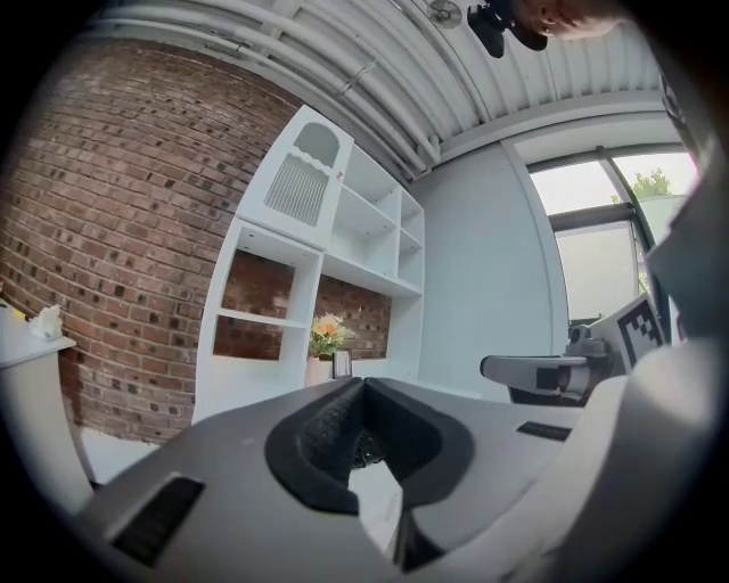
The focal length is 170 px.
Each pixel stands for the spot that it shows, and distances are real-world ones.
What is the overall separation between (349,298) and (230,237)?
714 millimetres

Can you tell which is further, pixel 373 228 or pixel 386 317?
pixel 386 317

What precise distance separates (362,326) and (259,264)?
2.248 ft

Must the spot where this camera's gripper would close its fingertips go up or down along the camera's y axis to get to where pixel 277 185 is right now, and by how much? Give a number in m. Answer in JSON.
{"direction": "up", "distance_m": 0.373}

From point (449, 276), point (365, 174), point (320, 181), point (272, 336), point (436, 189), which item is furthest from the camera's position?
point (436, 189)

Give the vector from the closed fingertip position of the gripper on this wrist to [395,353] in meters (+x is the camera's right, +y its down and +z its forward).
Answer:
(0.201, 0.352, 0.918)

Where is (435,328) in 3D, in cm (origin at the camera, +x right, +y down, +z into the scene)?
(52.7, 28.4, 116.4)

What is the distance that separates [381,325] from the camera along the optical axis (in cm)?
118.0

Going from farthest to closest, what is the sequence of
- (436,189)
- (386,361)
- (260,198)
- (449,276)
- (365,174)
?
(436,189) → (449,276) → (386,361) → (365,174) → (260,198)

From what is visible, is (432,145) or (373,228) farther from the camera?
(432,145)

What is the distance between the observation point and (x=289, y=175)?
1.562 ft

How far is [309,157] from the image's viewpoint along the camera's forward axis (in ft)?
1.717

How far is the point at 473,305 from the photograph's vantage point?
1.021m

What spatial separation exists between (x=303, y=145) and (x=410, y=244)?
782 mm

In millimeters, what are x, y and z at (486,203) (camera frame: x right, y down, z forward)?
(964, -668, 1079)

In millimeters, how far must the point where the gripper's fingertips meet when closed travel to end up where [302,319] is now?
461

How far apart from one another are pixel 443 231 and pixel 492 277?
558mm

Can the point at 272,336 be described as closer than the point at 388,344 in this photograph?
Yes

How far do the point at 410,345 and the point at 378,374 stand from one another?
0.253 metres

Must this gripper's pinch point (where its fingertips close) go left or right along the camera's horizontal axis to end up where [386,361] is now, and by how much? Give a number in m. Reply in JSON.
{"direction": "right", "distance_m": 0.147}

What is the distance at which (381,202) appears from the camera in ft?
3.345

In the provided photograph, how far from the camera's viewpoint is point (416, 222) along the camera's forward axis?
1139 millimetres

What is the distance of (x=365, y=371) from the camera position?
0.898 metres

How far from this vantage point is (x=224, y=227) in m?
0.586

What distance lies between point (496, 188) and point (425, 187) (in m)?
0.711

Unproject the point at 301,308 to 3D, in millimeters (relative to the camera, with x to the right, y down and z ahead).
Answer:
(-204, 63, 552)

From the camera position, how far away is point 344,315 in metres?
0.975
